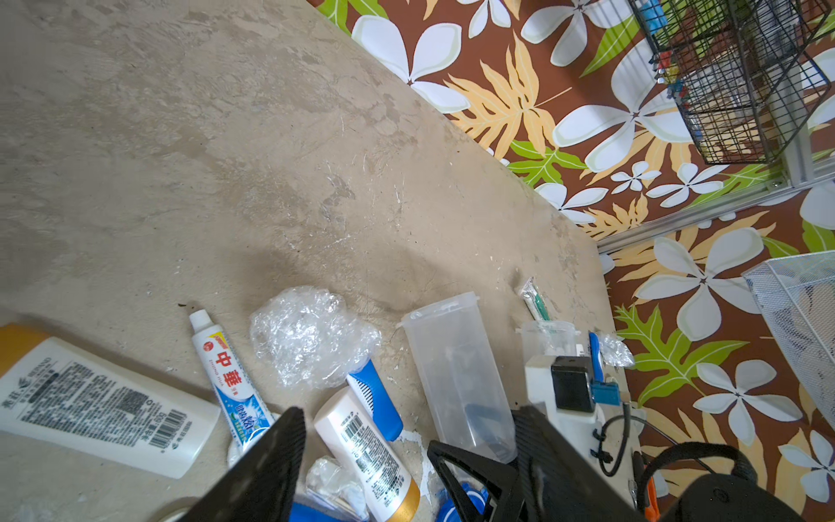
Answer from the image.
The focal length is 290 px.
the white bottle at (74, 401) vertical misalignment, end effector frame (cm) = 4.9 down
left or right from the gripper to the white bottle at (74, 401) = left
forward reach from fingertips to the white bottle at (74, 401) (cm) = 4.7
